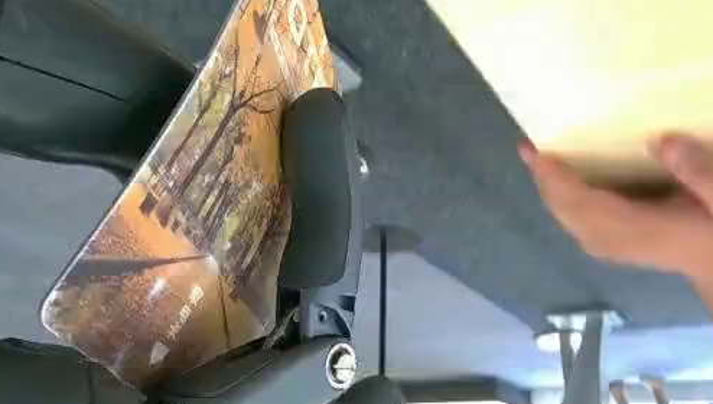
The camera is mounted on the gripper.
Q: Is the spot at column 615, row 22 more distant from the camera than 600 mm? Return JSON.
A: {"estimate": false}
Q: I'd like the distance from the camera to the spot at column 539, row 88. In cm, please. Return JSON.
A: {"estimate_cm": 34.8}
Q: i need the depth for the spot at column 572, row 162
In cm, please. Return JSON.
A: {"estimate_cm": 42.0}
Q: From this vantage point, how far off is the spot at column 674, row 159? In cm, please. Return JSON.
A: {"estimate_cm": 39.1}
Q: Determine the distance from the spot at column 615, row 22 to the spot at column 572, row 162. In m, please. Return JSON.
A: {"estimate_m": 0.131}
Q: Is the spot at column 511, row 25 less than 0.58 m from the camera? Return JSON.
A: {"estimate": true}
